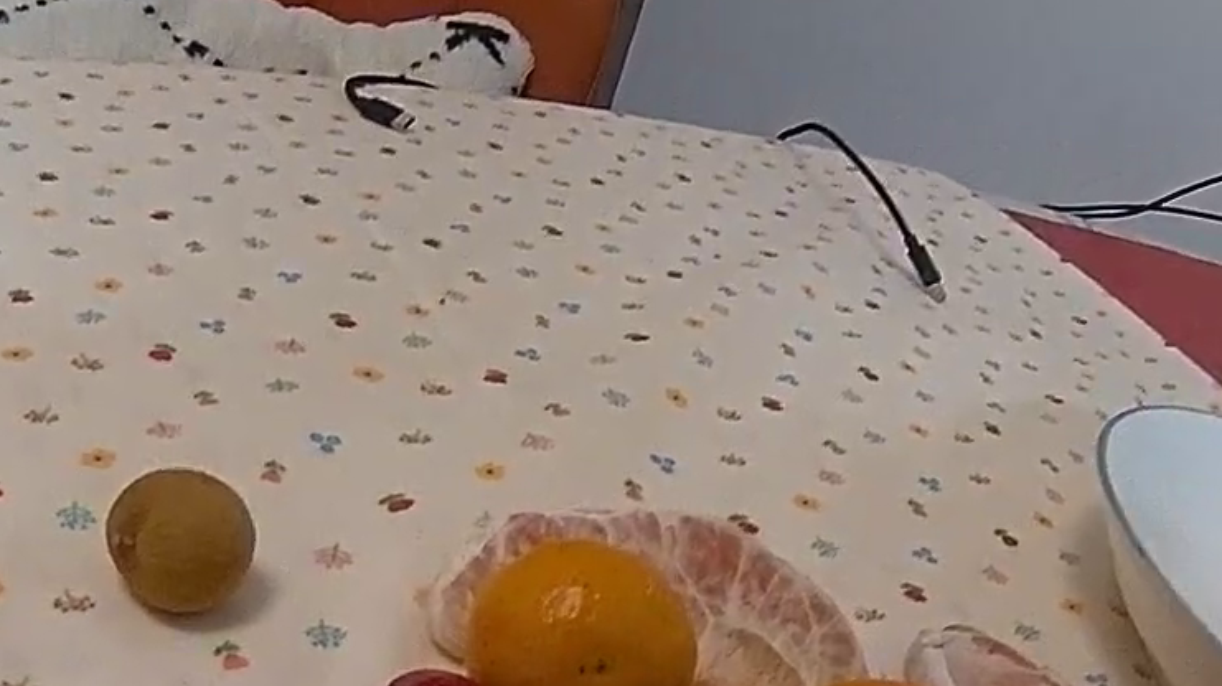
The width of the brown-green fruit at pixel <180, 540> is 2.6 centimetres.
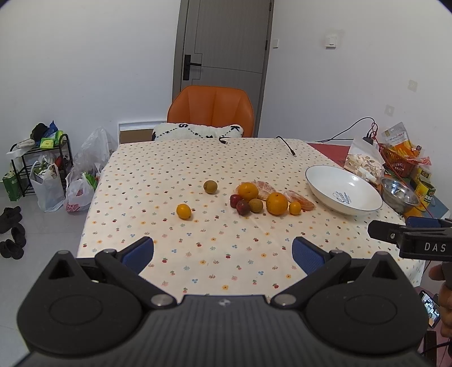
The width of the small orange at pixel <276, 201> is 4.1 centimetres.
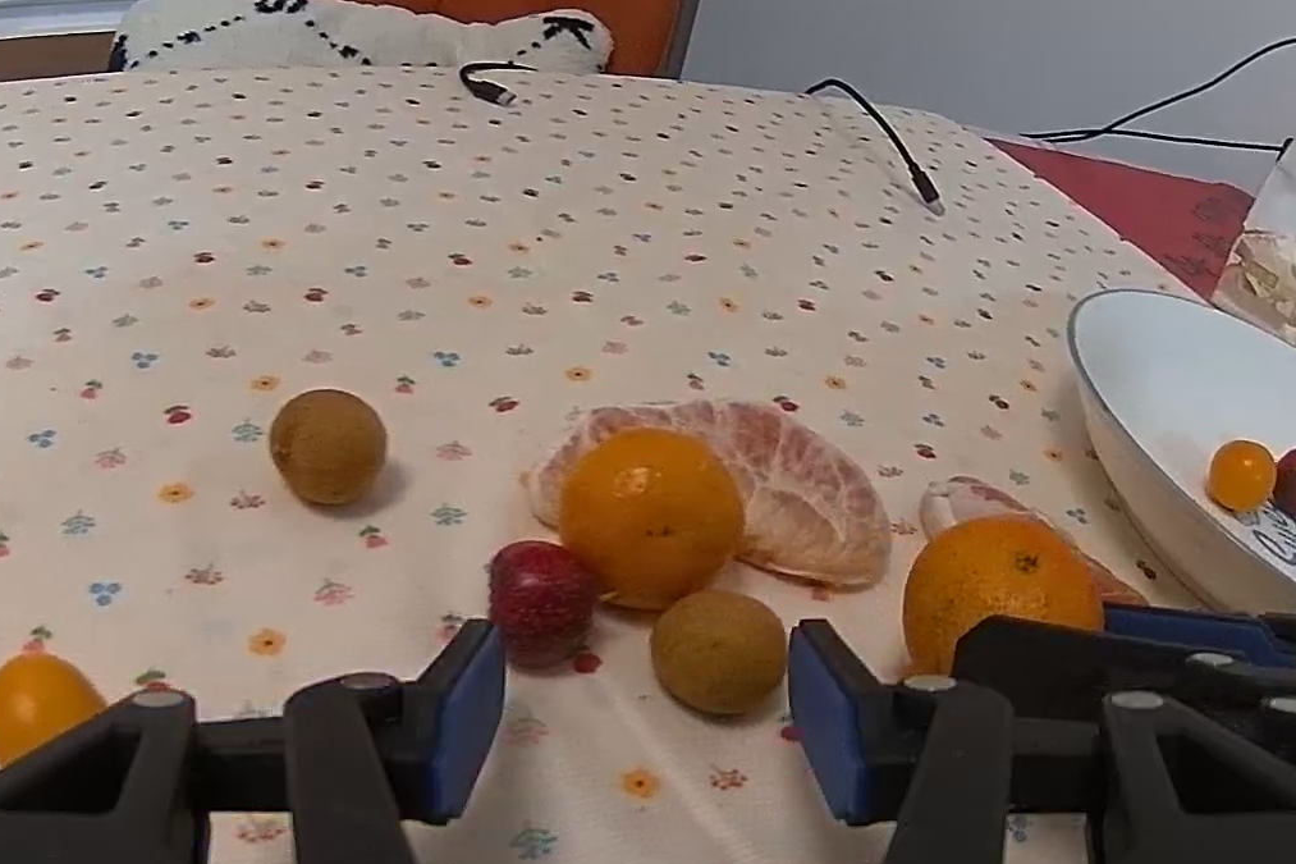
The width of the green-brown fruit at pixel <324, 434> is 2.7 centimetres.
